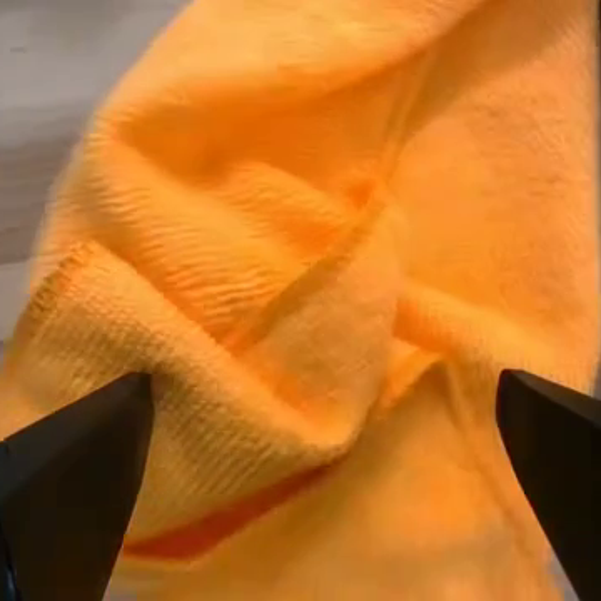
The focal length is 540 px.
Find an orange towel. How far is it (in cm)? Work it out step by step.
Location: (354, 251)
Edges: (27, 300), (600, 300)
Span in pixels = 600 - 27 = 573 px
Physical span: about 13.7 cm
Distance from the camera = focal length * physical span / span in pixels = 540 * 13.7 / 573 = 12.9 cm
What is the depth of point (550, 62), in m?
0.14
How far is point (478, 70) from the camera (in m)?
0.15
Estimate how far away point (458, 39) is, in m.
0.14
